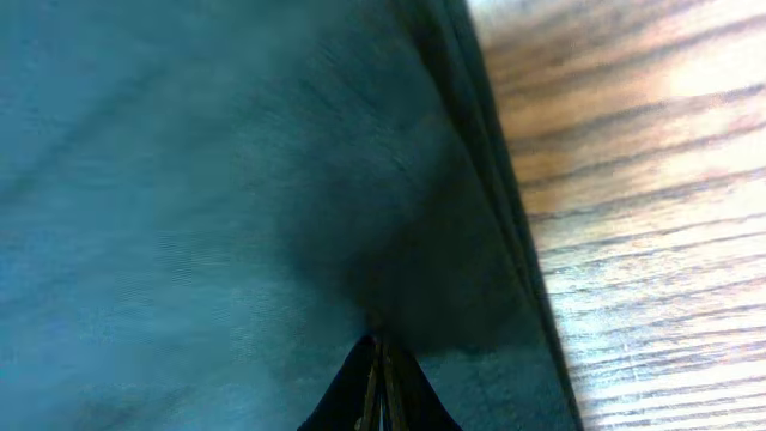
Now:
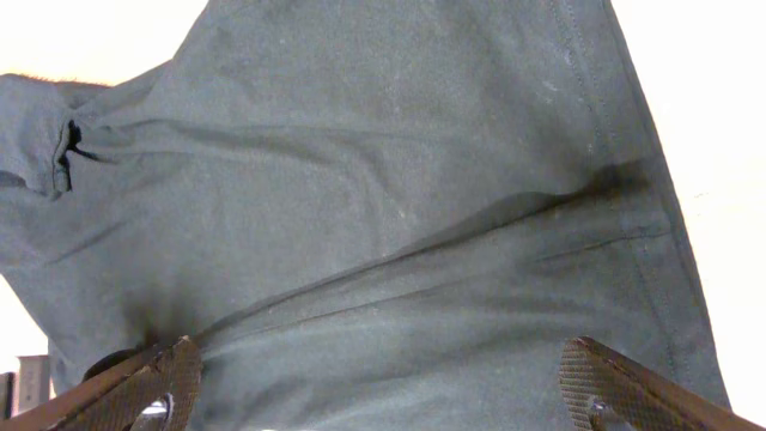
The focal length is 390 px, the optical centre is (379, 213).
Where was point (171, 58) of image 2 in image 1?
out of view
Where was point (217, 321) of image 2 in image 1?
out of view
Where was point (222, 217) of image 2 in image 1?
out of view
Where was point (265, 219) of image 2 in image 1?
out of view
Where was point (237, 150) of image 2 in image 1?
out of view
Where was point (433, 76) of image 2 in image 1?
out of view
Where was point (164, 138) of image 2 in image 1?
out of view
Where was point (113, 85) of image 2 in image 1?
out of view
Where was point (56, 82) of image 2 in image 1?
out of view
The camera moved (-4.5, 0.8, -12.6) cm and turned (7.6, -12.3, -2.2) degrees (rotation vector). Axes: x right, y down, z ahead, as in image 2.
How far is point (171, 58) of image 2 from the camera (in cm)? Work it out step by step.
In image 1: out of view, so can't triangulate
Depth ≈ 28.5 cm
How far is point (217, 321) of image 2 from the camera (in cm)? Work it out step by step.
In image 1: out of view, so can't triangulate
Depth ≈ 33.5 cm
